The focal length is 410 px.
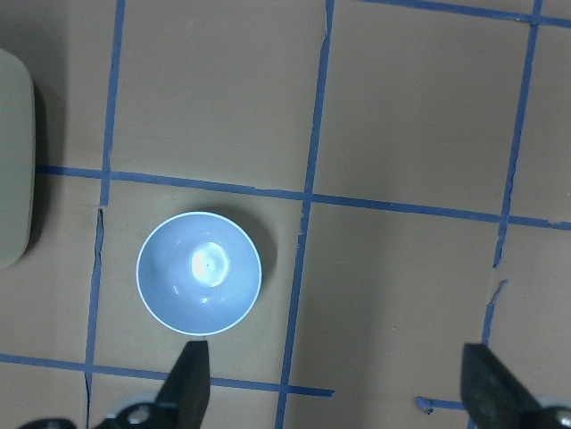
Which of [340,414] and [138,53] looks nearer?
[138,53]

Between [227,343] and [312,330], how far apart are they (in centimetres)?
10.8

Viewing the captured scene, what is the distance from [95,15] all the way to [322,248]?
383 millimetres

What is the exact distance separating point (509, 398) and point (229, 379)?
0.455m

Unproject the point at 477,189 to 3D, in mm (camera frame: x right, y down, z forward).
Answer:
(230, -33, 501)

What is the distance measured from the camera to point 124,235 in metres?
0.505

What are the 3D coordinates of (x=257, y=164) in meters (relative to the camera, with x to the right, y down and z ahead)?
(-0.036, -0.063, 0.499)

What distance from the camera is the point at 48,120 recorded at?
0.492 m

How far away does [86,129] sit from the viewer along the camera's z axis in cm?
49.3

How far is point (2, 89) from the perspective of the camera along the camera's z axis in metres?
0.446

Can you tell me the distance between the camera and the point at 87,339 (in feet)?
1.683

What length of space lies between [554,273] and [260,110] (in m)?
0.411

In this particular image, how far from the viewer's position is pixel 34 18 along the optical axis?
0.483 meters

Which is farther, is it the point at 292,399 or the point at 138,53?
the point at 292,399

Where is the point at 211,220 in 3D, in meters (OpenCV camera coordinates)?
(-0.086, 0.005, 0.470)

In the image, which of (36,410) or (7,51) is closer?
(7,51)

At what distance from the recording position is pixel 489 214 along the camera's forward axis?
0.504 meters

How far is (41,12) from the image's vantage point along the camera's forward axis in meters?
0.483

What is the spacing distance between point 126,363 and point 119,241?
0.500 feet

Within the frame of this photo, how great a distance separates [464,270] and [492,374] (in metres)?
0.415

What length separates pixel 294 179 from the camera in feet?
1.640
